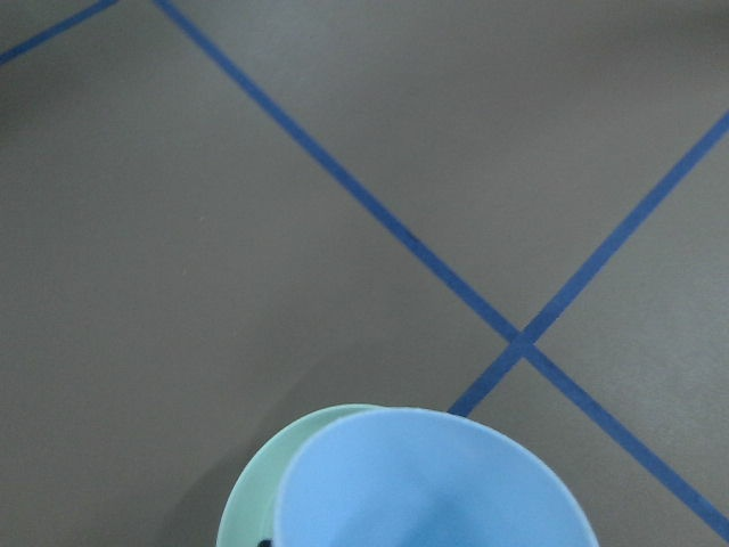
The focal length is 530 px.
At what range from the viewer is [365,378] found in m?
0.315

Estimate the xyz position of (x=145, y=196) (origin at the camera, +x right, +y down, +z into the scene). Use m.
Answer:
(-0.153, -0.052, 0.367)

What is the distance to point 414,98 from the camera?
41.8cm

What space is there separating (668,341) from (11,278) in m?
0.420

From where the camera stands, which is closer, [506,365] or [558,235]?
[506,365]

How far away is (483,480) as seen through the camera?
186mm

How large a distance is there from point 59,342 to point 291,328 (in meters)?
0.139

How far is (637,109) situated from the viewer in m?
0.422

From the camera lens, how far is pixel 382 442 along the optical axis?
183 mm

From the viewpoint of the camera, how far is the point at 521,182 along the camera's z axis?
38.5 centimetres

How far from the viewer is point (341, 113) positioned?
0.409m

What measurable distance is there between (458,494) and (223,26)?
416 millimetres

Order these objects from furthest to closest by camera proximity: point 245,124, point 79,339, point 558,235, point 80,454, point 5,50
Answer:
point 5,50 → point 245,124 → point 558,235 → point 79,339 → point 80,454

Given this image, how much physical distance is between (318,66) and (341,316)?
221 mm

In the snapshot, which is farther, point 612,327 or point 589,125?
point 589,125

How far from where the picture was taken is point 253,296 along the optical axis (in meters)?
0.336

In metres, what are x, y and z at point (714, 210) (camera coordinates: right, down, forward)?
(0.254, -0.045, 0.380)
